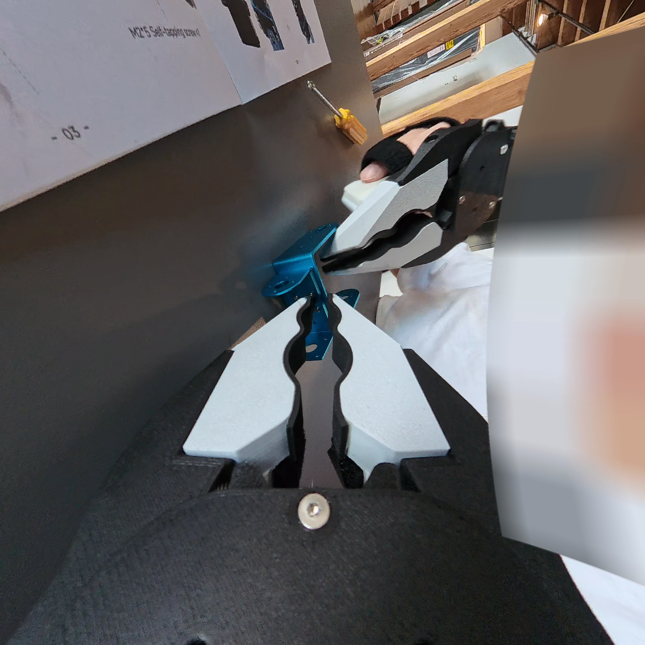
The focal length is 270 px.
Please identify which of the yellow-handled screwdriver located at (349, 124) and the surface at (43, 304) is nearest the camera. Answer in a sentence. Comparing the yellow-handled screwdriver located at (349, 124) with the surface at (43, 304), the nearer to the camera is the surface at (43, 304).
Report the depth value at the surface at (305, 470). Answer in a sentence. Measured from the camera, the surface at (305, 470) is 161 millimeters away.
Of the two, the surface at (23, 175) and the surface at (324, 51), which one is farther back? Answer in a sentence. Of the two, the surface at (23, 175) and the surface at (324, 51), the farther is the surface at (324, 51).
